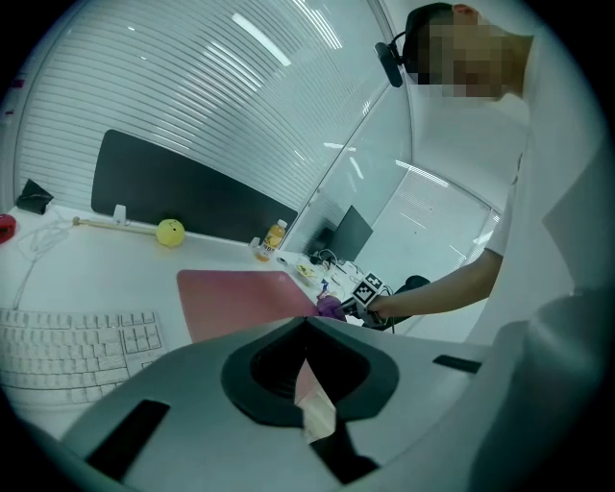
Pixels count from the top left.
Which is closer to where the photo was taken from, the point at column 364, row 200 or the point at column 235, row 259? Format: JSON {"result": "point at column 235, row 259"}
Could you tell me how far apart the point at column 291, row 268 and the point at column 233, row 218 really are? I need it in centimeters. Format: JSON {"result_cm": 37.1}
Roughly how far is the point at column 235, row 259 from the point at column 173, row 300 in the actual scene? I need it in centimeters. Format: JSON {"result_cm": 28.6}
